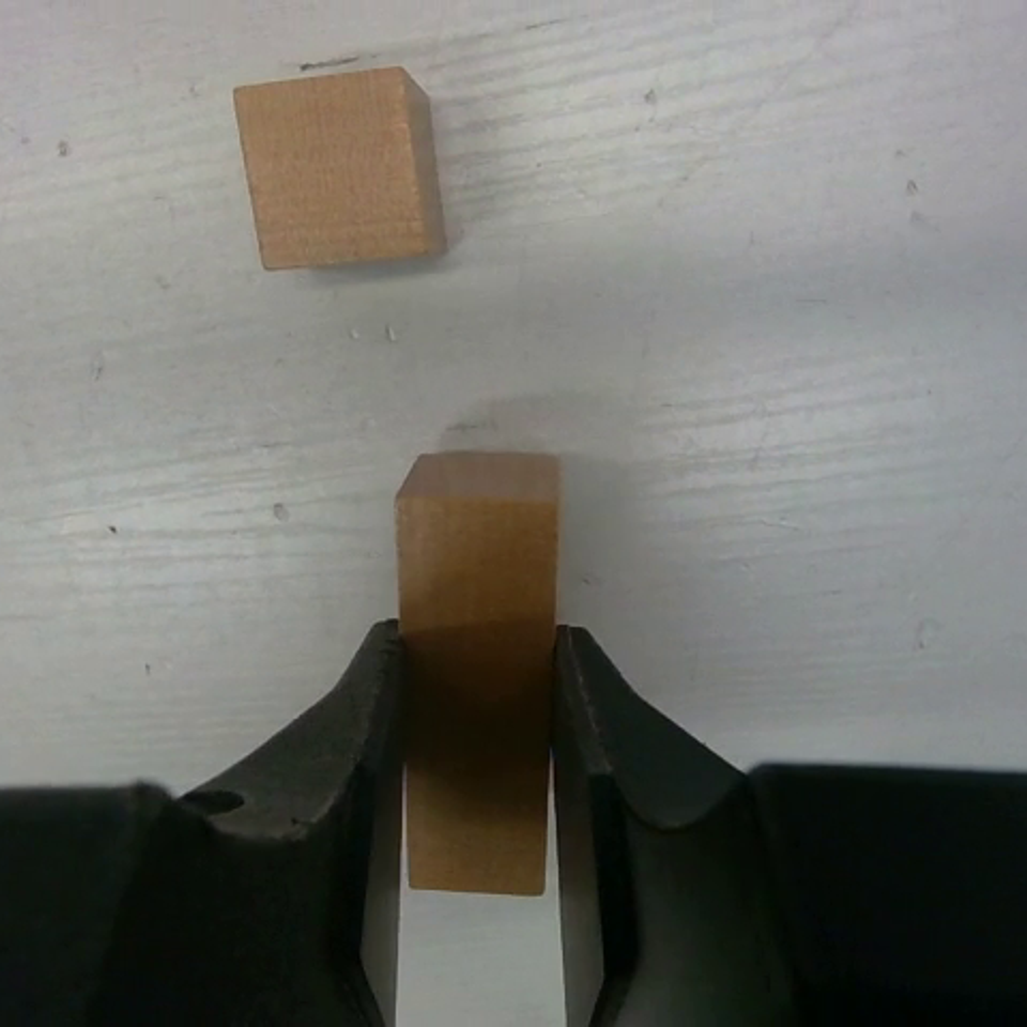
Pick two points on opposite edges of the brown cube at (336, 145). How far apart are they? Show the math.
Physical size ≈ 2.5 cm
Endpoints: (328, 76), (352, 265)
Size in the image = √((352 - 328)² + (265 - 76)²) = 191 px
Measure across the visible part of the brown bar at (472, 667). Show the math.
Physical size ≈ 7.7 cm
Endpoints: (465, 891), (479, 453)
Size in the image = √((479 - 465)² + (891 - 453)²) = 438 px
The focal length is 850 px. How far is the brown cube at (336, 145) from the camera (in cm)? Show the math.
Distance from the camera = focal length · physical size / size in the image = 850 · 2.5 / 191 = 11.1 cm
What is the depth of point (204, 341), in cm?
14.8
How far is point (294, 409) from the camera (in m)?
0.151
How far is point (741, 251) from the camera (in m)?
0.136
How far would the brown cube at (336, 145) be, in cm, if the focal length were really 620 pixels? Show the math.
Distance from the camera = focal length · physical size / size in the image = 620 · 2.5 / 191 = 8.1 cm
